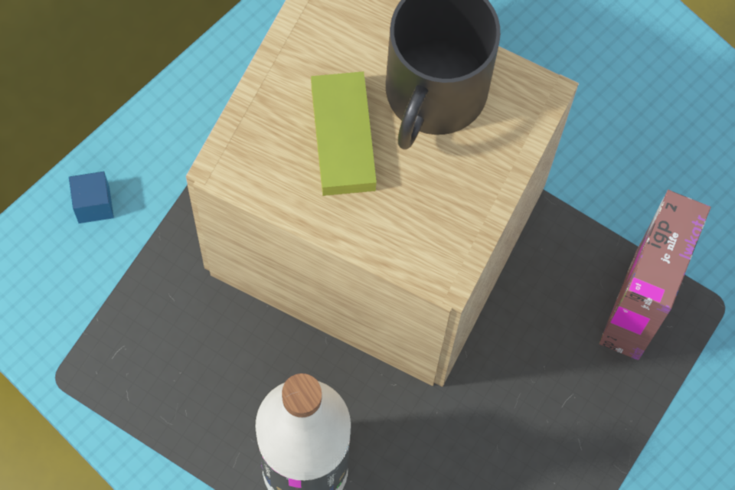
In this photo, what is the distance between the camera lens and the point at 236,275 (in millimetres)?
1772

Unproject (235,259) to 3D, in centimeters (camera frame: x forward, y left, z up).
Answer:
(172.2, 11.4, -1.2)

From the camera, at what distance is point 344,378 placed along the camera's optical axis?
179.3 centimetres

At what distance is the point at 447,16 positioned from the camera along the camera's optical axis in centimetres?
156.3

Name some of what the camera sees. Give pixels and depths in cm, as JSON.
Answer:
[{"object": "mug", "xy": [442, 54], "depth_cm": 160.6}, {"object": "block", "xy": [91, 197], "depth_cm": 179.1}]

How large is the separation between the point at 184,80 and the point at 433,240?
1.356 feet

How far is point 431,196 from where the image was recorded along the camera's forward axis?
1.575 m

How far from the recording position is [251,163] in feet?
5.182

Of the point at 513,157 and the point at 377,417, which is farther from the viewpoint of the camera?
the point at 377,417

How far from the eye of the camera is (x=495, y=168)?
62.30 inches

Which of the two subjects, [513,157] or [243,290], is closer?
[513,157]

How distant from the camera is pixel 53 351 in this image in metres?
1.796

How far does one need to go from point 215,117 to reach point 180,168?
6.0 centimetres

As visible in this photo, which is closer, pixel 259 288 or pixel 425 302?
pixel 425 302

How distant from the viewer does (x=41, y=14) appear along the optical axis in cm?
210.6

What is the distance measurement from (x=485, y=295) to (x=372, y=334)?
10.9cm

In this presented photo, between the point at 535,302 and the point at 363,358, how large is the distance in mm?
167

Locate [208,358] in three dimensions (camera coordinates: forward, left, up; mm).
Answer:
(1796, 144, -103)
